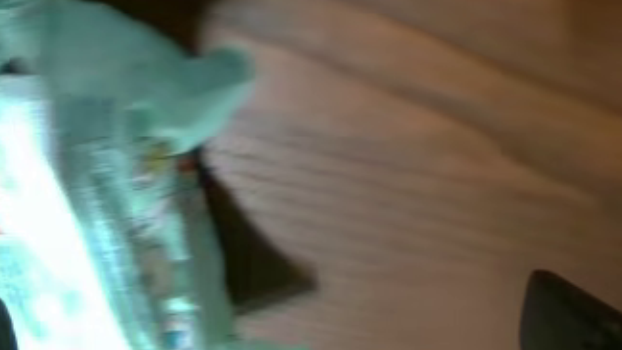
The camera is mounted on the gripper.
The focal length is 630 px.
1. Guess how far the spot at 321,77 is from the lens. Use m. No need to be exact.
I'd say 0.14 metres.
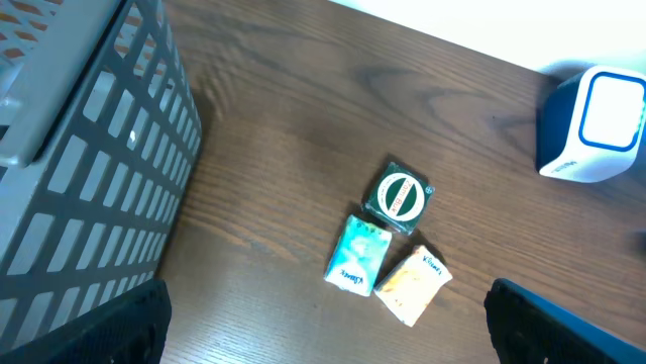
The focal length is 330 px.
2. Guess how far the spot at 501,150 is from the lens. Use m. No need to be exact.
I'd say 0.44 metres.
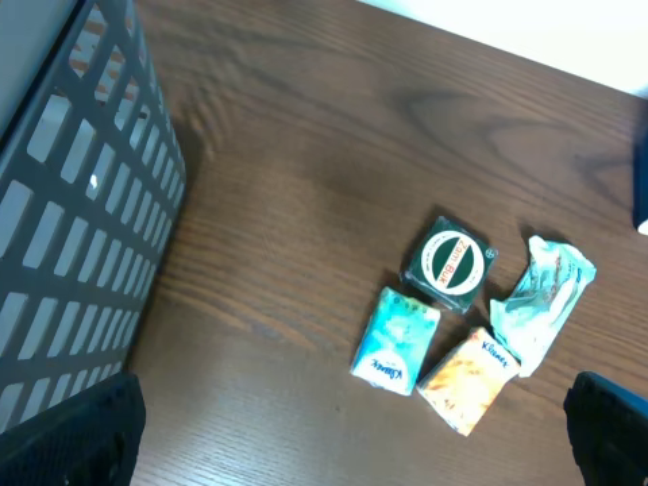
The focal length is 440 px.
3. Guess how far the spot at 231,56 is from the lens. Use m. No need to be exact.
I'd say 0.44 metres.
